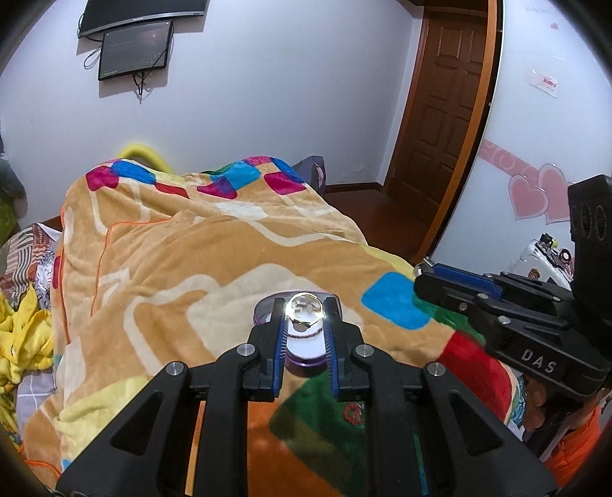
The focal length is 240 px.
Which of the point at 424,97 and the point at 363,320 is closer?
the point at 363,320

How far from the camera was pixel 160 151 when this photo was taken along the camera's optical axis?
3.617 feet

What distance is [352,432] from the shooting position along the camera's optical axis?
0.164 m

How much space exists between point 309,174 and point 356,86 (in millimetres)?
839

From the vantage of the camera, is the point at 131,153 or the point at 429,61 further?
the point at 429,61

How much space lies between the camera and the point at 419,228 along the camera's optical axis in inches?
71.72

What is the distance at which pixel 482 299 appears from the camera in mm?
100

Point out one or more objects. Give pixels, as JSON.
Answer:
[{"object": "ring", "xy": [304, 307]}]

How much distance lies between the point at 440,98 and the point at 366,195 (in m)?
1.164

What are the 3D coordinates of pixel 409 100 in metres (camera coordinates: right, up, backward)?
(0.907, 1.295, -1.649)

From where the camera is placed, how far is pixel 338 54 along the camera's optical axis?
1.233 metres

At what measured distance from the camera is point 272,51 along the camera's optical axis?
104.7 cm

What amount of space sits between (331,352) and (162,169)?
1438mm

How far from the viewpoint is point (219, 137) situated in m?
1.257

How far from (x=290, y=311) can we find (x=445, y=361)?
0.198m

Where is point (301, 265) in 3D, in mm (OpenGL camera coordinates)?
(-8, -28, -352)

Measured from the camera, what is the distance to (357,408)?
18.4 centimetres

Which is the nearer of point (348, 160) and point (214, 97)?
point (214, 97)
